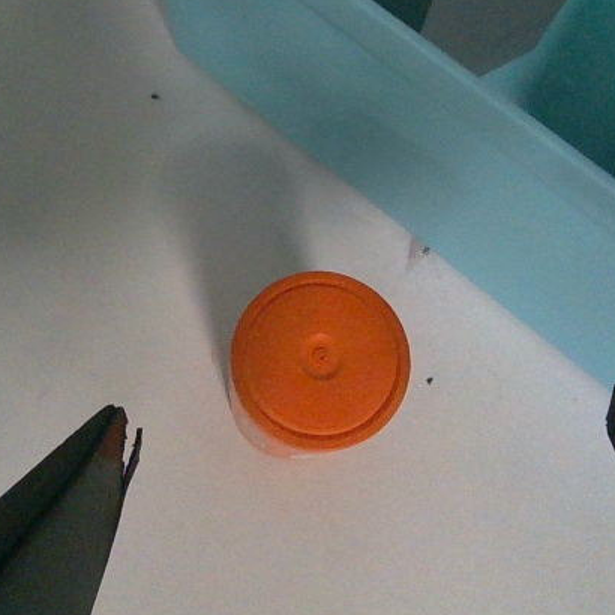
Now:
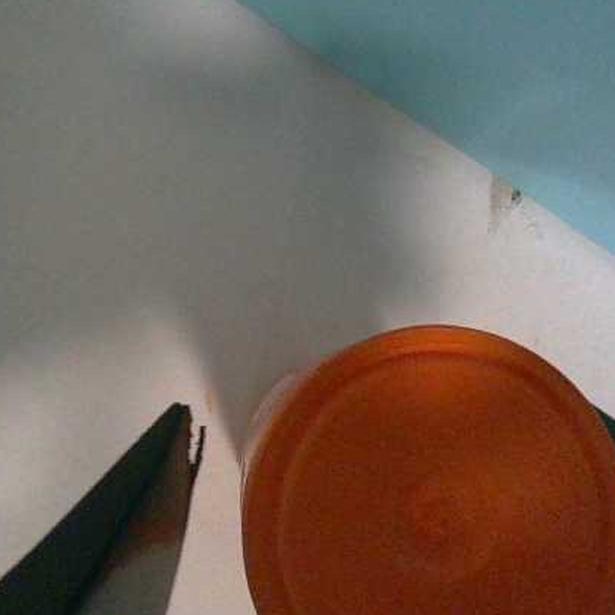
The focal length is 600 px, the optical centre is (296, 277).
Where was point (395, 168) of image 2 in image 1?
[348, 224]
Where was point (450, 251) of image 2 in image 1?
[379, 279]
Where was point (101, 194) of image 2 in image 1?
[161, 220]
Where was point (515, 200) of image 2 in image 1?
[425, 252]
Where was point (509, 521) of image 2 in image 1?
[351, 359]
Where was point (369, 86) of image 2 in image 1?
[336, 172]
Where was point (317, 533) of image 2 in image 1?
[262, 353]
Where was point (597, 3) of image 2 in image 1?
[436, 135]
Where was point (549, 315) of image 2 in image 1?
[440, 327]
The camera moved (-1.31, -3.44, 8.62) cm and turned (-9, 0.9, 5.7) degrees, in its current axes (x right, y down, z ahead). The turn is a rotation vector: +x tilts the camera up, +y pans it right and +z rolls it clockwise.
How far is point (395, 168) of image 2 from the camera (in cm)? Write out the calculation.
Same point in image 1: (348, 224)
Lens distortion: small
With the camera's turn undone = (348, 224) rotated by (9, -0.9, -5.7) degrees = (329, 123)
Disparity in x = 329 - 395 = -66 px
Pixels from centre = 329 - 296 = 33 px
Depth = (focal length × move right - pixels from centre × move ahead) / disparity = (600 × (-1.31) - 33 × 8.62) / (-66) = (-786 - 284.46) / (-66) = -1070.46 / (-66) = 16.2 cm
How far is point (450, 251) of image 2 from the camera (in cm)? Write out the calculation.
Same point in image 1: (379, 279)
Lens distortion: small
With the camera's turn undone = (379, 279) rotated by (9, -0.9, -5.7) degrees = (365, 176)
Disparity in x = 365 - 450 = -85 px
Pixels from centre = 365 - 296 = 69 px
Depth = (focal length × move right - pixels from centre × move ahead) / disparity = (600 × (-1.31) - 69 × 8.62) / (-85) = (-786 - 594.78) / (-85) = -1380.78 / (-85) = 16.2 cm
